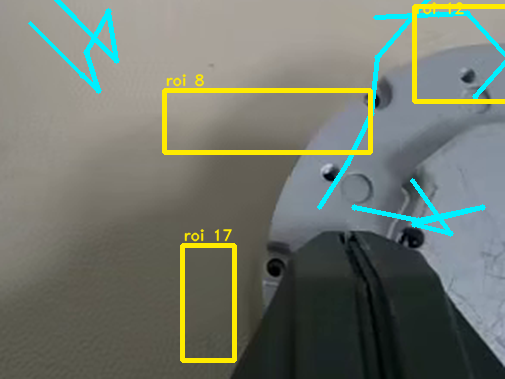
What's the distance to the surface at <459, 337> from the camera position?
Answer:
Roughly 7 centimetres.
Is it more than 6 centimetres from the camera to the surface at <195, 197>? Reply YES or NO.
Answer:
YES
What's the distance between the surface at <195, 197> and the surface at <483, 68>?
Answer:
It comes to 6 centimetres.
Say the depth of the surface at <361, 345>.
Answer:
The surface at <361, 345> sits about 7 centimetres away.
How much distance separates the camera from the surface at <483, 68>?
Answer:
12 centimetres.
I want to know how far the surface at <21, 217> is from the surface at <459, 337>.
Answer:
Estimated: 8 centimetres.
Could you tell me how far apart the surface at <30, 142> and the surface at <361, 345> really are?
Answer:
8 centimetres or so.
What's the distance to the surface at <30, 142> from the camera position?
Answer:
I'd say 13 centimetres.
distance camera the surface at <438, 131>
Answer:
It's roughly 11 centimetres from the lens.
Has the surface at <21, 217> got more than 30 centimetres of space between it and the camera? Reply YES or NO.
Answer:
NO
